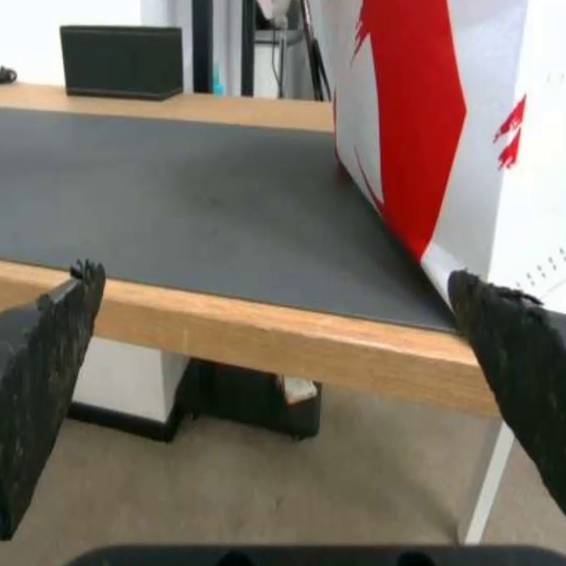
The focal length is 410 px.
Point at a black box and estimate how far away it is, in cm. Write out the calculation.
Location: (109, 61)
Endpoints: (63, 61), (182, 63)
Apparent size = √((182 - 63)² + (63 - 61)²) = 119 px
Physical size ≈ 22.6 cm
Depth = focal length × physical size / apparent size = 410 × 22.6 / 119 = 77.9 cm
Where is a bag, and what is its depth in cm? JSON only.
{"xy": [487, 101], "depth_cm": 17.0}
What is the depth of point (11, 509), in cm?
7.8
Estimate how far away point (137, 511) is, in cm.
110.4
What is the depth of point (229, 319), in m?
0.21
